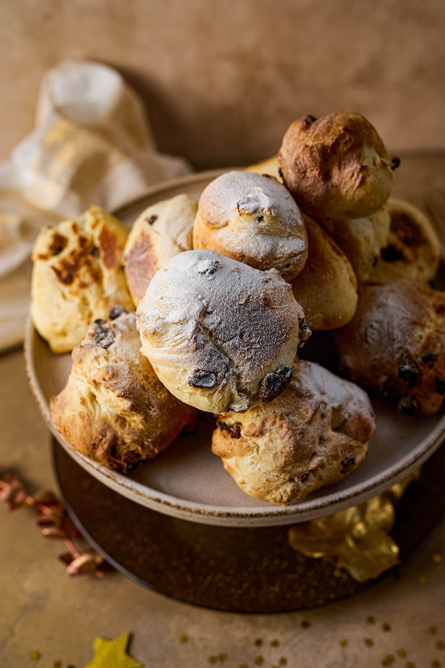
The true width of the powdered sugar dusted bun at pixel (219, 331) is 75 mm.
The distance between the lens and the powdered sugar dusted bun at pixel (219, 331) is 396 mm.
